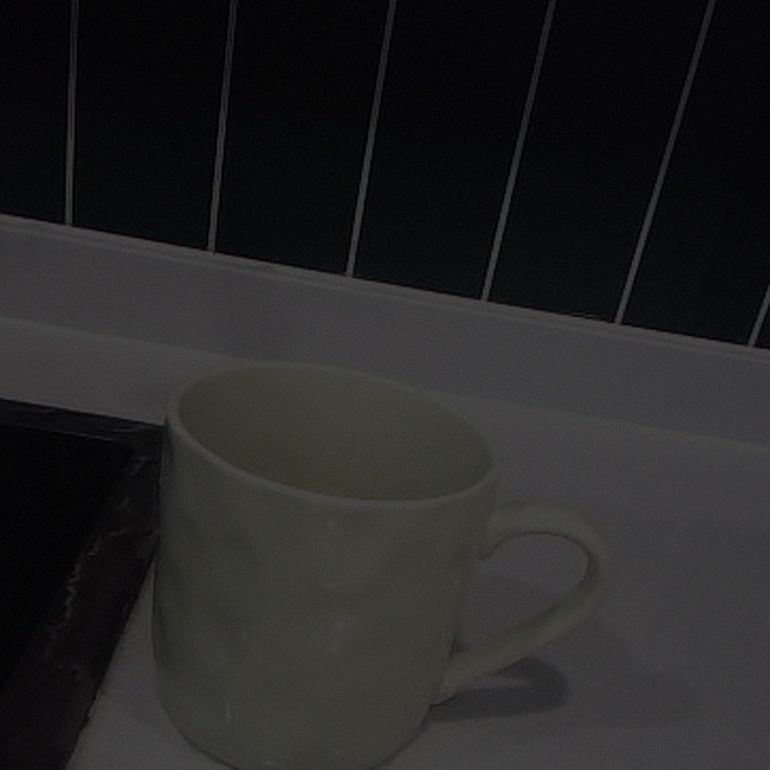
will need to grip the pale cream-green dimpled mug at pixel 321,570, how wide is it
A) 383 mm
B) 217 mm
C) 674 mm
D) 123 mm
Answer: D
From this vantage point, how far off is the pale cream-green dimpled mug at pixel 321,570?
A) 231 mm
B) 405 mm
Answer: A
